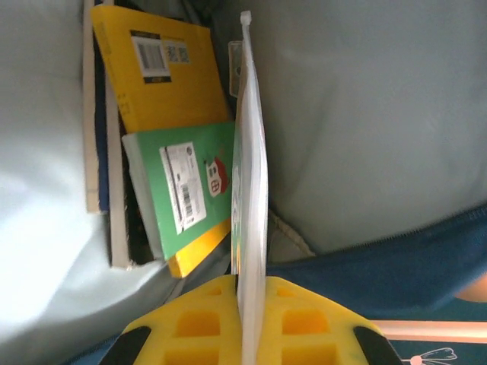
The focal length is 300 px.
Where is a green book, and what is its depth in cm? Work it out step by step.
Pixel: (179, 166)
Edges: (178, 129), (190, 244)
Size in pixels = √((190 − 178)² + (244 − 129)²) = 116 px
Actual size ≈ 8.6 cm
Depth = focal length × actual size / size in pixels = 300 × 8.6 / 116 = 22.2 cm
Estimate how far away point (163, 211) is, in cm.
20.4
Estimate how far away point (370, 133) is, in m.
0.20
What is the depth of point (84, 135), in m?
0.19
